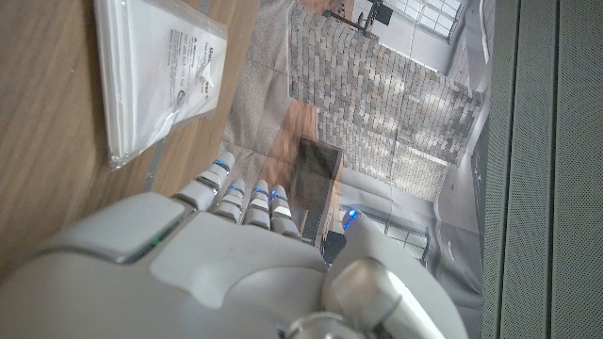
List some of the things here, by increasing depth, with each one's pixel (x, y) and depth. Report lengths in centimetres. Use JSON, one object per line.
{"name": "clear plastic packet", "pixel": [162, 61], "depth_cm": 17.9}
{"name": "gray perforated panel", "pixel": [524, 305], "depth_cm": 108.1}
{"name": "gray perforated panel", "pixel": [506, 11], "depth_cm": 153.9}

